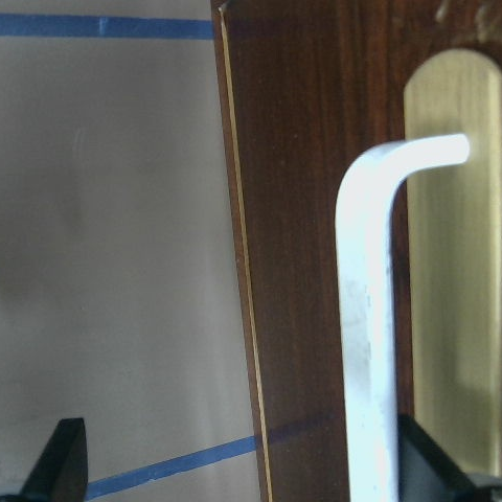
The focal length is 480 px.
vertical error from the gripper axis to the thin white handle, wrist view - 80 millimeters up
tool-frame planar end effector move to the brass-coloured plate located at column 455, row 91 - 55 millimeters to the right, 102 millimeters up
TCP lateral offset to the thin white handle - 32 millimeters to the right
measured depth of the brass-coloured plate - 123 millimeters
